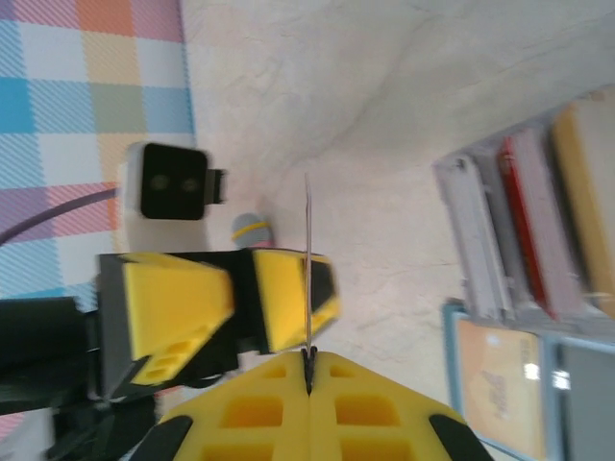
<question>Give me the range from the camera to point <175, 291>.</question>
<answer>approx. 13.3 cm</answer>
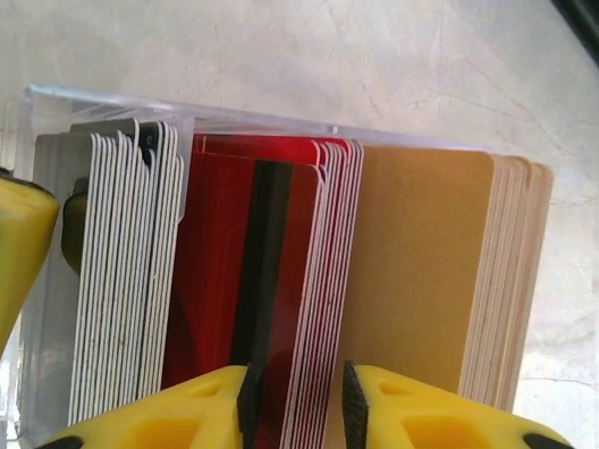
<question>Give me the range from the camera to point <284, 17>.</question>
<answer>approx. 14.5 cm</answer>
